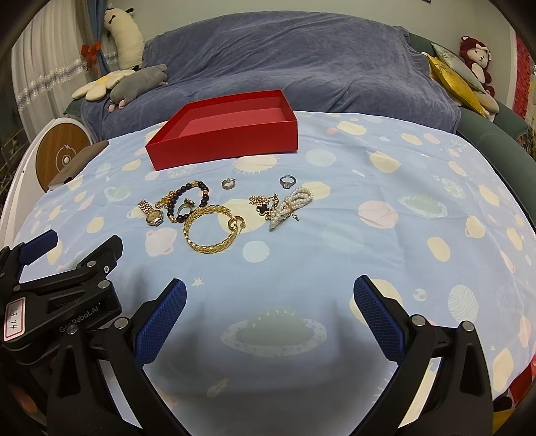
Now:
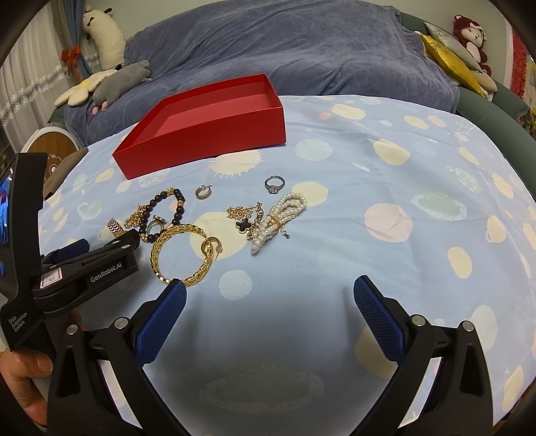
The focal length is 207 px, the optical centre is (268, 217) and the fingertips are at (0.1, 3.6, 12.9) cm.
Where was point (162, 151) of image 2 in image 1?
[190, 149]
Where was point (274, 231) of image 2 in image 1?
[288, 213]
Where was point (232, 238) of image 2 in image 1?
[254, 218]
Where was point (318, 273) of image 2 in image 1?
[322, 246]
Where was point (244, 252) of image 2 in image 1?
[263, 228]
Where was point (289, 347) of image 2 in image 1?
[298, 298]
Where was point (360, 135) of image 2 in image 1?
[360, 148]
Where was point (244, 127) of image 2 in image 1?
[264, 135]
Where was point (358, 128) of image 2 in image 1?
[358, 142]
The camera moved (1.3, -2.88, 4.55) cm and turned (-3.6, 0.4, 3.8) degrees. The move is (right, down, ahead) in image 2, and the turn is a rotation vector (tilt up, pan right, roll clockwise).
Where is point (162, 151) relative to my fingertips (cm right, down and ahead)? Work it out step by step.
Same point in image 1: (190, 149)
Lens distortion: too large to triangulate
Estimated depth ~ 23.2 cm
Right of the camera ~ -13.6 cm
Down from the camera ~ -8.5 cm
Offset = (right, down, depth) - fingertips = (-13.6, -8.5, 23.2) - (0.1, 3.6, 12.9) = (-13.7, -12.1, 10.3) cm
Is that point where the fingertips would close? no
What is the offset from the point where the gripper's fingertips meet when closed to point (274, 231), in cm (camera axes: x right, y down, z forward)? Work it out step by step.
Same point in image 1: (288, 213)
Lens distortion: small
Without the rotation = (288, 213) rotated by (3.6, -0.4, -3.8) degrees = (286, 199)
Disparity in y = 199 - 231 = -32 px
Pixels from centre = 199 - 217 = -18 px
Depth = (focal length * move down - pixels from centre * move ahead) / disparity = (207 * (-2.88) - (-18) * 4.55) / (-32) = (-596.16 - (-81.9)) / (-32) = -514.26 / (-32) = 16.1 cm
Right of the camera = (x - centre x) * depth / focal length = (274 - 268) * 16.1 / 207 = 0.5 cm
Down from the camera = (y - centre y) * depth / focal length = (231 - 217) * 16.1 / 207 = 1.1 cm
Offset = (right, down, depth) - fingertips = (0.5, 1.1, 16.1) - (0.1, 3.6, 12.9) = (0.4, -2.5, 3.2) cm
Is that point where the fingertips would close? no
